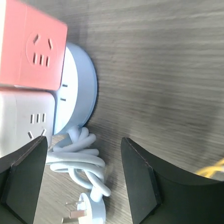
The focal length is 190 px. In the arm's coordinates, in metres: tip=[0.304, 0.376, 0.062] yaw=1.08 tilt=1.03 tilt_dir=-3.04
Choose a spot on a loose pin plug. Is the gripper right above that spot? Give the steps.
Loose pin plug: pixel (88, 215)
Going straight down, the gripper lands at: (115, 135)
Error right in the image ≈ -0.013 m
Error up in the image ≈ -0.074 m
Image right, in the arm's axes = (cos(yaw), sin(yaw)) = (cos(1.08), sin(1.08)) = (0.471, 0.882)
Image up, in the arm's axes = (-sin(yaw), cos(yaw)) = (-0.882, 0.471)
Move = error right × image right + error up × image up = -0.013 × (0.471, 0.882) + (-0.074) × (-0.882, 0.471) = (0.059, -0.046) m
Goal = tip + move = (0.304, 0.376) + (0.059, -0.046) = (0.363, 0.330) m
Distance to move = √(0.059² + (-0.046)²) = 0.075 m
Lined up (within 0.02 m)? 0.075 ≥ 0.02, so no
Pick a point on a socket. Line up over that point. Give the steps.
Socket: pixel (81, 84)
Going straight down, the gripper lands at: (115, 135)
Error right in the image ≈ -0.016 m
Error up in the image ≈ 0.046 m
Image right, in the arm's axes = (cos(yaw), sin(yaw)) = (cos(1.08), sin(1.08)) = (0.471, 0.882)
Image up, in the arm's axes = (-sin(yaw), cos(yaw)) = (-0.882, 0.471)
Move = error right × image right + error up × image up = -0.016 × (0.471, 0.882) + 0.046 × (-0.882, 0.471) = (-0.048, 0.008) m
Goal = tip + move = (0.304, 0.376) + (-0.048, 0.008) = (0.256, 0.384) m
Distance to move = √((-0.048)² + 0.008²) = 0.049 m
Already lined up (within 0.02 m)? 0.049 ≥ 0.02, so no
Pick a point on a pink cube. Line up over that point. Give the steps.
Pink cube: pixel (17, 44)
Going straight down, the gripper lands at: (115, 135)
Error right in the image ≈ -0.029 m
Error up in the image ≈ 0.071 m
Image right, in the arm's axes = (cos(yaw), sin(yaw)) = (cos(1.08), sin(1.08)) = (0.471, 0.882)
Image up, in the arm's axes = (-sin(yaw), cos(yaw)) = (-0.882, 0.471)
Move = error right × image right + error up × image up = -0.029 × (0.471, 0.882) + 0.071 × (-0.882, 0.471) = (-0.076, 0.008) m
Goal = tip + move = (0.304, 0.376) + (-0.076, 0.008) = (0.228, 0.384) m
Distance to move = √((-0.076)² + 0.008²) = 0.076 m
Already lined up (within 0.02 m)? 0.076 ≥ 0.02, so no
